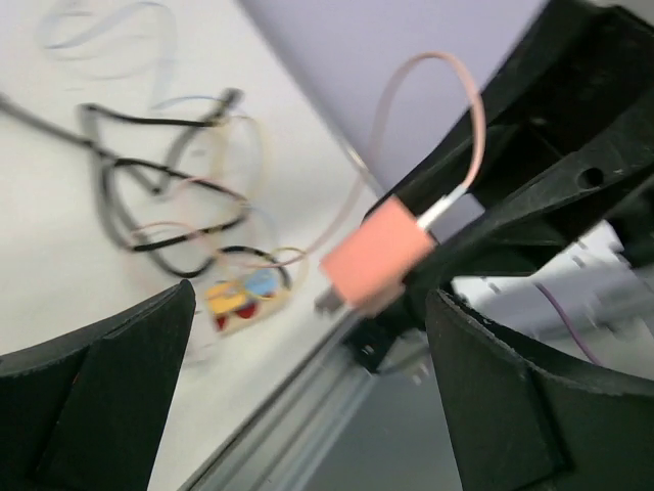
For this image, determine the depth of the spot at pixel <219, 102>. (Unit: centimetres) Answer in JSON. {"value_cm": 63.4}
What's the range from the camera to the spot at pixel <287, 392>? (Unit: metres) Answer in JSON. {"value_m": 0.488}
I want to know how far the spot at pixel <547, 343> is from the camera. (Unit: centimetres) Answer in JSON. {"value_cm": 79.0}
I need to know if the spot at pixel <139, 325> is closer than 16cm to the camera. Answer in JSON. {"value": true}
